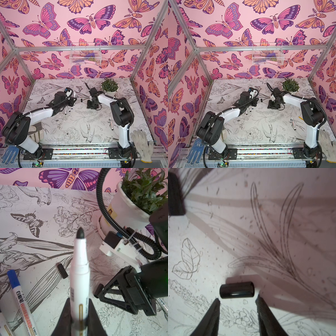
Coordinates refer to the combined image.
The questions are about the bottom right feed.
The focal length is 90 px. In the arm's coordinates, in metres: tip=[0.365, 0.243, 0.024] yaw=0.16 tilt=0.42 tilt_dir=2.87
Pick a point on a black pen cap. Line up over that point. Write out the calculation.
Black pen cap: at (237, 289)
Where the gripper would land: (241, 295)
Error right in the image: about -0.001 m
Error up in the image: about 0.013 m
Image right, in the arm's axes = (cos(yaw), sin(yaw)) = (cos(0.16), sin(0.16)) = (0.987, 0.159)
Image up, in the arm's axes = (-sin(yaw), cos(yaw)) = (-0.159, 0.987)
Move = error right * image right + error up * image up = -0.001 * (0.987, 0.159) + 0.013 * (-0.159, 0.987) = (-0.003, 0.013) m
New position = tip + move = (0.365, 0.243) + (-0.003, 0.013) = (0.362, 0.256) m
Distance to move = sqrt((-0.003)^2 + 0.013^2) = 0.013 m
Lined up before moving (within 0.02 m)? 0.013 < 0.02, so yes
